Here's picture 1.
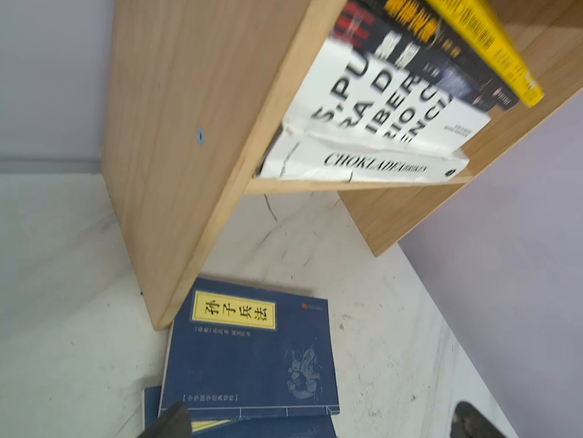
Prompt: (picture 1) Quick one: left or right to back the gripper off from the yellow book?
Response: left

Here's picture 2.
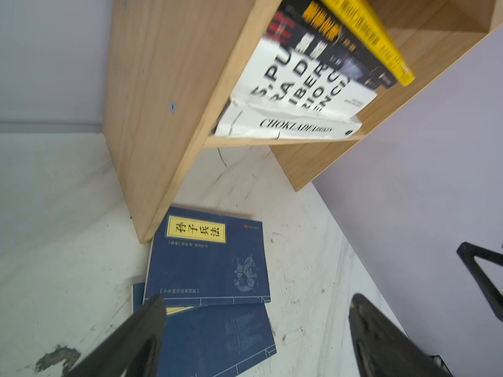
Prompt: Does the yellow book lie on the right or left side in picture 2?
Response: right

